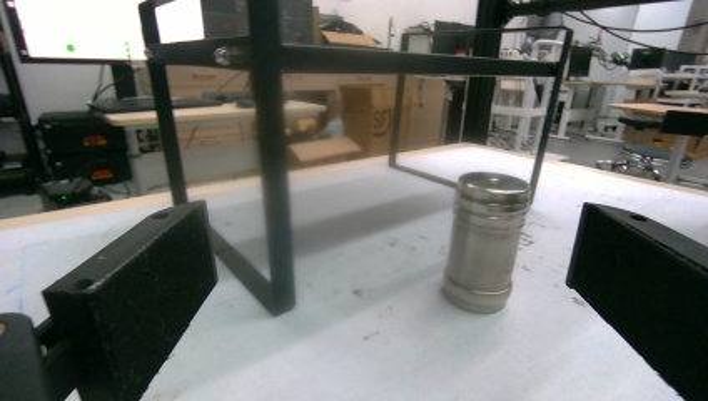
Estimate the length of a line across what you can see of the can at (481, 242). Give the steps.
True size ≈ 3.7 cm
Endpoints: (451, 238), (517, 247)
Size in pixels = √((517 − 451)² + (247 − 238)²) = 67 px
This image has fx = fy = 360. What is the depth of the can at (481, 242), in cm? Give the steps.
Distance = focal length × true size / size in pixels = 360 × 3.7 / 67 = 19.9 cm
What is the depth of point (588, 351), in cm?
19.5
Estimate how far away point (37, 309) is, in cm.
21.2
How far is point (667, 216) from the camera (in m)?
0.386
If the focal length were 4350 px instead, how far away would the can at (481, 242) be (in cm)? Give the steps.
Distance = focal length × true size / size in pixels = 4350 × 3.7 / 67 = 240.2 cm
